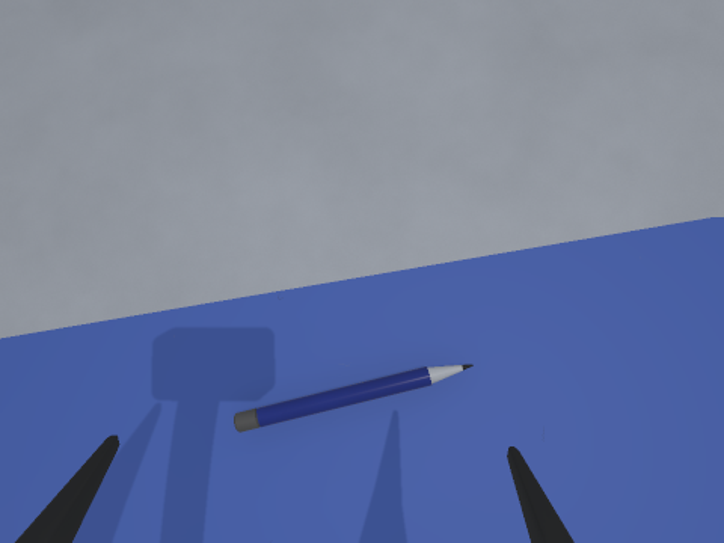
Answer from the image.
Q1. Where along the depth axis is the pen @ [343, 397], counting from the camera?
A1. 25.6 cm

Q2. Depth-wise, which is further back, pixel [251, 118] or pixel [598, 492]?
A2. pixel [251, 118]

Q3. What's the distance from my viewpoint to pixel [447, 352]?
A3. 26.7 cm

Q4. Say how far pixel [598, 492] is from the pen @ [343, 397].
A4. 12.1 cm

Q5. Pick the farther one: pixel [635, 480] or pixel [205, 121].
A5. pixel [205, 121]

